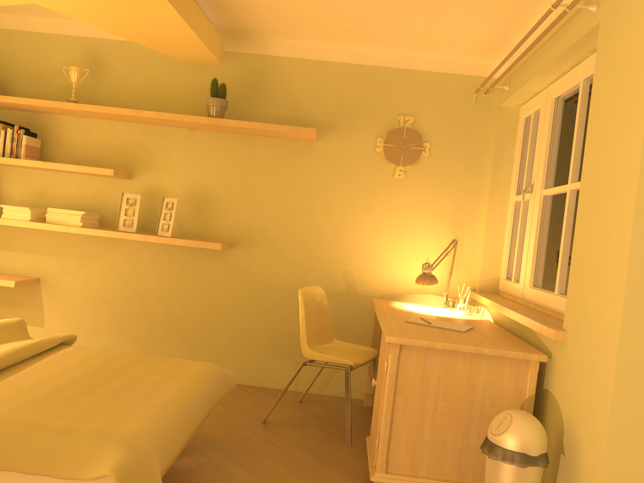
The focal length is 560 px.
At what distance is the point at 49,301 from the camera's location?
3961 millimetres

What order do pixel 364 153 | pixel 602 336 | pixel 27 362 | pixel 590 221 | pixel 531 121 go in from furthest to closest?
pixel 364 153
pixel 531 121
pixel 27 362
pixel 590 221
pixel 602 336

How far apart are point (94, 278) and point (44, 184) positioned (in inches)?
29.8

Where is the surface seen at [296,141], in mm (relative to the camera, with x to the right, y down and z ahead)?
(-177, -691, 3865)

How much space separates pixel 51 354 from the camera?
2.58m

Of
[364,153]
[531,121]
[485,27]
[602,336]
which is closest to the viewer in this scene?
[602,336]

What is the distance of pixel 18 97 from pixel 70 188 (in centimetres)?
67

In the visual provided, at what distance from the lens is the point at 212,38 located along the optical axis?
3.44 m

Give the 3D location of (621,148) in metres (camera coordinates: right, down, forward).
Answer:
(1.05, -0.33, 1.96)

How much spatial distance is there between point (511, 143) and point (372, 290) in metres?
1.36

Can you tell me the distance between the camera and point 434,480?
238 centimetres

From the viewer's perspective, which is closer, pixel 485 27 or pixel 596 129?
pixel 596 129

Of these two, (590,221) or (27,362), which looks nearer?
(590,221)

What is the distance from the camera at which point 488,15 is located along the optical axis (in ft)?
9.98

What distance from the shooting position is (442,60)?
3.81 metres

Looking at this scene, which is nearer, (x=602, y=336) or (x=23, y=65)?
(x=602, y=336)

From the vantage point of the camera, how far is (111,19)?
3065 millimetres

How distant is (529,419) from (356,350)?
4.81 ft

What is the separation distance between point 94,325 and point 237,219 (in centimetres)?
127

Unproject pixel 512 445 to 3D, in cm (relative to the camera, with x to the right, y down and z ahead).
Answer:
(69, 74, 203)

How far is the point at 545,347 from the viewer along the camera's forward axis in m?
2.45

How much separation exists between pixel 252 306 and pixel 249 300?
0.16 ft

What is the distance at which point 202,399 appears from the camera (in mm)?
2351
